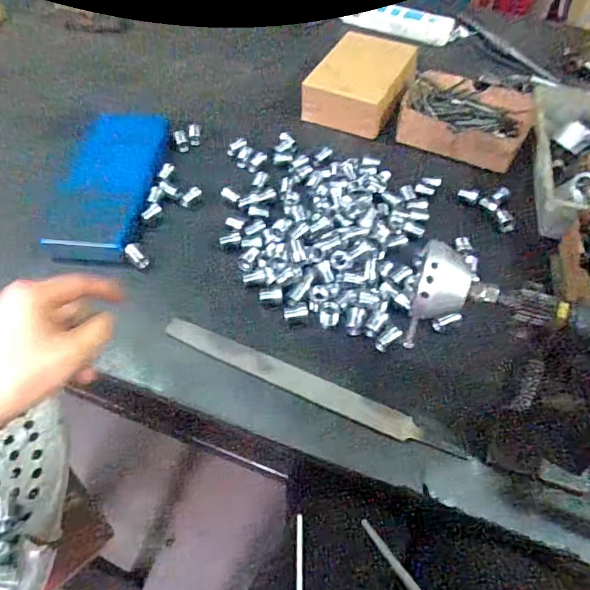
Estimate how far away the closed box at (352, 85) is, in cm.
69.9
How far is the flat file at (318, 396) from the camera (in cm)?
44.8
